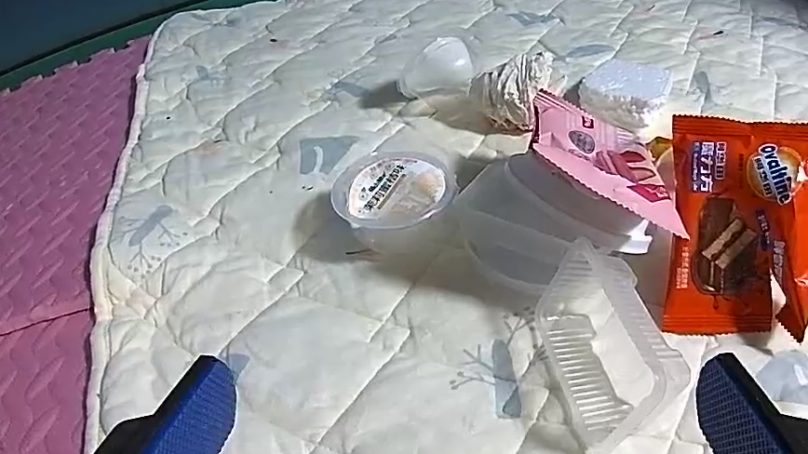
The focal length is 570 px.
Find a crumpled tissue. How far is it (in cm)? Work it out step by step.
Location: (515, 88)
Edges: (493, 126), (524, 52)
Span in pixels = sqrt((524 - 493)**2 + (126 - 52)**2) = 80 px
Actual span ~ 5.7 cm
Depth = focal length * actual span / span in pixels = 570 * 5.7 / 80 = 40.6 cm
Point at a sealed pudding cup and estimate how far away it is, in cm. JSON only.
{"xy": [394, 195], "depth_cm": 32.5}
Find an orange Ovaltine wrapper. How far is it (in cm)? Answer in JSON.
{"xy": [743, 237], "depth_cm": 26.9}
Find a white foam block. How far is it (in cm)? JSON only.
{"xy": [626, 93], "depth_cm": 39.9}
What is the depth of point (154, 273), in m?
0.31
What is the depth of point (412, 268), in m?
0.32
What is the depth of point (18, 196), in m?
0.39
